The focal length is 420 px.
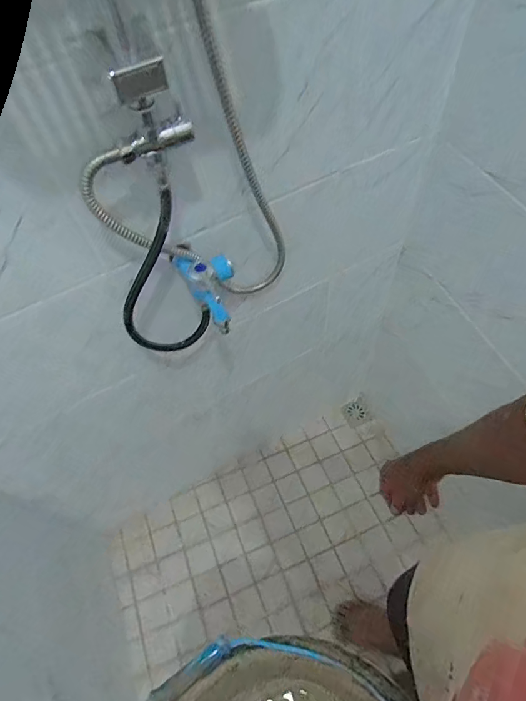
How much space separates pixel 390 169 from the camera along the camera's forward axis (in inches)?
25.48

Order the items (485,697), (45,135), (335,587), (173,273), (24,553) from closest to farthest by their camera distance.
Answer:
(485,697)
(45,135)
(173,273)
(24,553)
(335,587)

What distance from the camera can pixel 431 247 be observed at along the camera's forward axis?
74.1cm

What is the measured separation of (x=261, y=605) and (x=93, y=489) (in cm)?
49.7

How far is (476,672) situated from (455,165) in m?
0.612

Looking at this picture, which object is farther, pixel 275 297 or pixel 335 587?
pixel 335 587

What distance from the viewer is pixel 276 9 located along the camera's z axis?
414 mm

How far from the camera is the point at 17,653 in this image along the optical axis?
63.8cm

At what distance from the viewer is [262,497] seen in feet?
3.874

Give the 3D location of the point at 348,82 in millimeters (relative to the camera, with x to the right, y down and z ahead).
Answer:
(108, -336, 521)

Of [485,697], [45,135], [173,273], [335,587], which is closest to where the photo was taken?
[485,697]

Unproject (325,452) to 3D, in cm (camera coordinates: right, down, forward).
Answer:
(18.1, 29.2, 119.6)

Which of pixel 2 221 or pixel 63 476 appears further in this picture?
pixel 63 476

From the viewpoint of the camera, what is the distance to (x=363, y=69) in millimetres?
510

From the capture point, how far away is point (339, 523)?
1.104 meters

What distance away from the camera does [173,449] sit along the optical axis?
1.153 m

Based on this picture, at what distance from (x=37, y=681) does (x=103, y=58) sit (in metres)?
0.856

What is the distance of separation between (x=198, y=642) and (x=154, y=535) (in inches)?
11.11

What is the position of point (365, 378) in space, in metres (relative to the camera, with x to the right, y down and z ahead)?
(0.260, 0.072, 1.051)

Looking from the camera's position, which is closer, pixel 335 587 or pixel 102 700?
pixel 102 700

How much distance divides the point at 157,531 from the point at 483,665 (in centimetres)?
100.4

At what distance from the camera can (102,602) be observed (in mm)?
959

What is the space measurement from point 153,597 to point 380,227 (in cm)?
100.6
